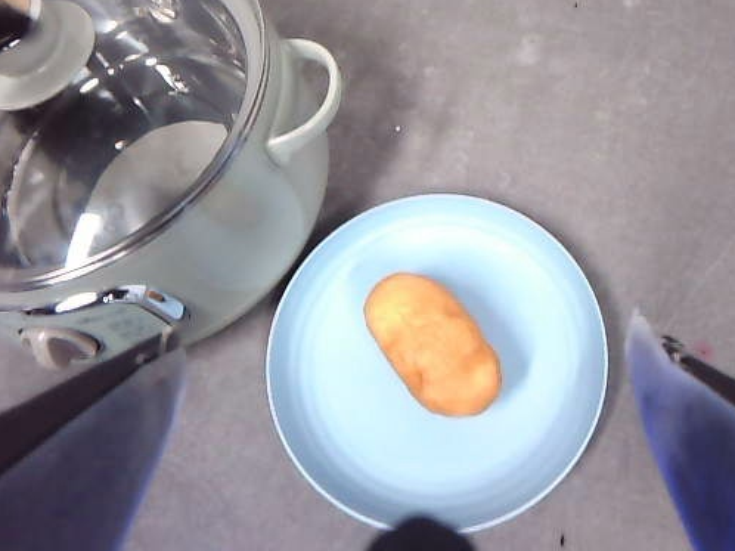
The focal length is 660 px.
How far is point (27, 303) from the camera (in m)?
0.325
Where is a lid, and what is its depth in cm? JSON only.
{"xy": [76, 135], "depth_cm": 47.2}
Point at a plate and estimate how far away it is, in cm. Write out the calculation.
Location: (390, 460)
Opposite edges: (429, 514), (445, 195)
Apparent size = √((445 - 429)² + (514 - 195)²) = 319 px
Real size ≈ 18.9 cm
Depth = focal length · real size / apparent size = 660 · 18.9 / 319 = 39.1 cm
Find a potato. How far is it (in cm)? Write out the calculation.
Location: (436, 346)
Opposite edges: (389, 277), (479, 412)
Apparent size = √((479 - 389)² + (412 - 277)²) = 162 px
Real size ≈ 8.8 cm
Depth = focal length · real size / apparent size = 660 · 8.8 / 162 = 35.9 cm
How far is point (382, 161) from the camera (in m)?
0.480
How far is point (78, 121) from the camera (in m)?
0.469
